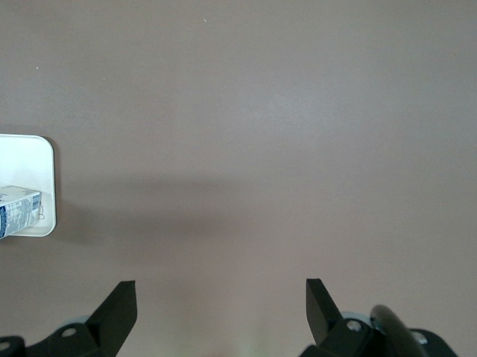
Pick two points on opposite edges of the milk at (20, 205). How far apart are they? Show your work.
True size ≈ 9.2 cm
Edges: (20, 187), (20, 230)
Apparent size = 230 − 187 = 43 px
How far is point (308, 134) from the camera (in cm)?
60.8
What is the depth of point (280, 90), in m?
0.60
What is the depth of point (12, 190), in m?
0.59
